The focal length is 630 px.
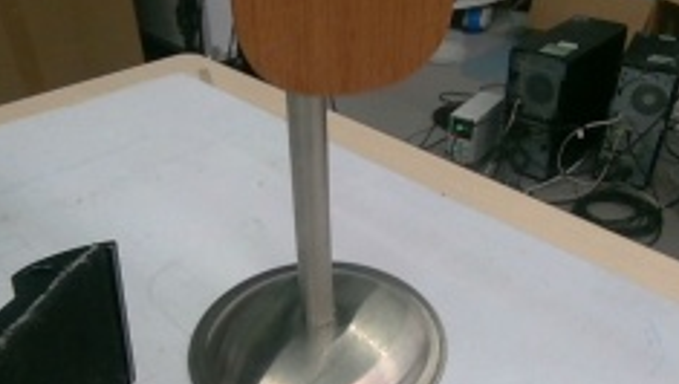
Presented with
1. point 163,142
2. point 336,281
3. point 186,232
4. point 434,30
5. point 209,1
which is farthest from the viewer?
point 209,1

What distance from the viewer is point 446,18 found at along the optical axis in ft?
0.736

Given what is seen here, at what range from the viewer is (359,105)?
231.9cm

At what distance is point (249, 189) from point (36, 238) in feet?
0.535

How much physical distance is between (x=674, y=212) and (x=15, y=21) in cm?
192.2

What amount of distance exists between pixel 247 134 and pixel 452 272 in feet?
0.888

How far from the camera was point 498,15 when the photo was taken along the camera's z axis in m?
3.194

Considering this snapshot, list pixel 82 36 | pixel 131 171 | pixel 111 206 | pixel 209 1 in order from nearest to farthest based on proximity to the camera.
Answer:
pixel 111 206 → pixel 131 171 → pixel 82 36 → pixel 209 1

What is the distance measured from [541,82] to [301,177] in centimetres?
148.4

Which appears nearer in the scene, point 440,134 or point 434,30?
point 434,30

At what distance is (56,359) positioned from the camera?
72 mm

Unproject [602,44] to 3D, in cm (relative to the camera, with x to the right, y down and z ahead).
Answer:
(69.7, -38.7, 167.8)

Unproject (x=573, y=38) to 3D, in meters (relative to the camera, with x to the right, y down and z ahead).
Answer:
(0.632, -0.410, 1.715)

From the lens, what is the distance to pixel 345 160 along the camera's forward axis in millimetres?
554

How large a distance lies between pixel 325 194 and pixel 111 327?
22.2 centimetres

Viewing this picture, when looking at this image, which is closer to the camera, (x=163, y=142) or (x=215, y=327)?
(x=215, y=327)

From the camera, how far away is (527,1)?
3147mm

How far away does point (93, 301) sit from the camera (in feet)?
0.267

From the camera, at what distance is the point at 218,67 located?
805 mm

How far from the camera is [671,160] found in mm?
1838

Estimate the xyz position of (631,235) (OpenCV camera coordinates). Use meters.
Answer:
(0.712, 0.107, 1.510)

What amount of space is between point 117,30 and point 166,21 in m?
0.379

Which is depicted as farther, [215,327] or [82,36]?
[82,36]
